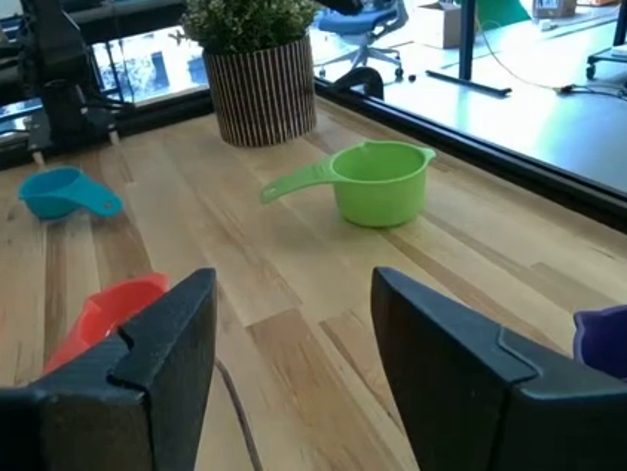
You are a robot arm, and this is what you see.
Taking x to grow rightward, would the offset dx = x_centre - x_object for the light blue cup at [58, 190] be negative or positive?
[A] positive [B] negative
A
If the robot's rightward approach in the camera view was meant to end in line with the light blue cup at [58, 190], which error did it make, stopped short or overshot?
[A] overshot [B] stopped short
A
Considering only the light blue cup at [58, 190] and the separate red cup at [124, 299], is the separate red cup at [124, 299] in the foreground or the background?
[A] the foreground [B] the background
A
